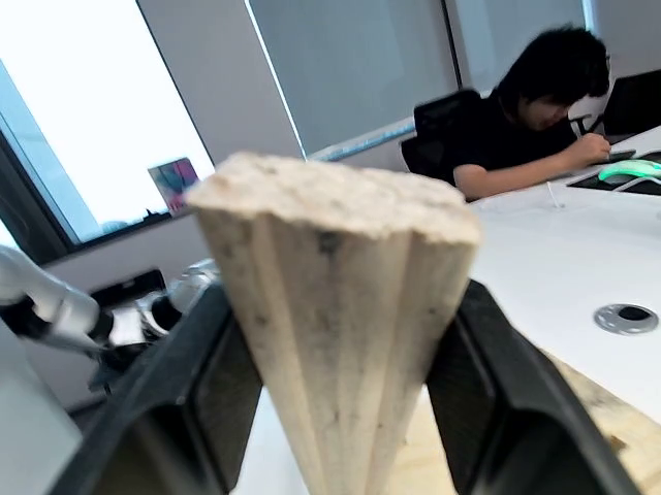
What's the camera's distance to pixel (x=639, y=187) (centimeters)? Maybe 62.9 centimeters.
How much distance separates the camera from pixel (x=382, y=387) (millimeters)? About 74 millimeters from the camera.
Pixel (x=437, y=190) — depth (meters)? I'd say 0.066 meters.
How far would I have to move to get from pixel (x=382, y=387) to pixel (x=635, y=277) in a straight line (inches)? Somewhere around 19.7 inches.
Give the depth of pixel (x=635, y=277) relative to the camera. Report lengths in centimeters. It's about 40.2 centimeters away.
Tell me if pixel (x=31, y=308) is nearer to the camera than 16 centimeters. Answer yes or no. no
